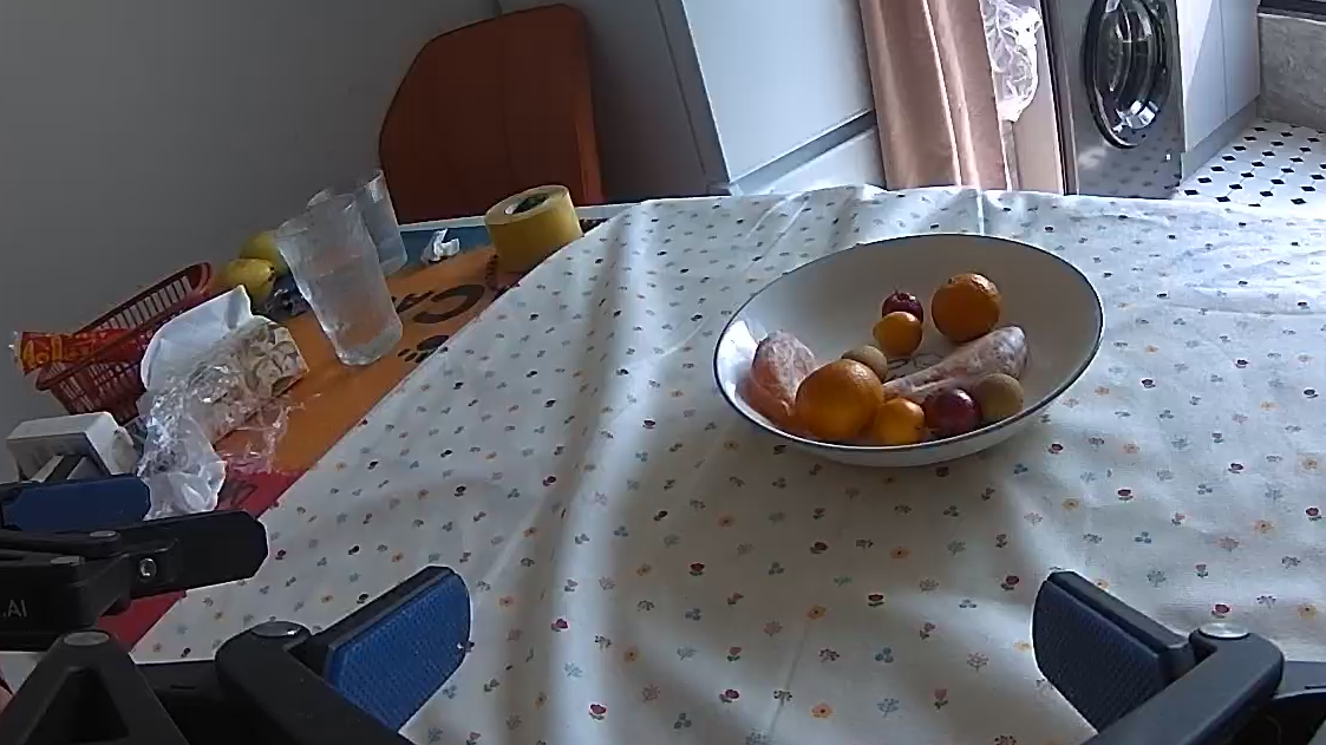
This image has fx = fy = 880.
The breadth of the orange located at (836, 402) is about 3.7 cm.
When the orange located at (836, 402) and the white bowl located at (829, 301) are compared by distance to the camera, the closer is the orange.
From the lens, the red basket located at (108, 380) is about 68.5 cm away.
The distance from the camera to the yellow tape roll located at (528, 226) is 73.6 cm.
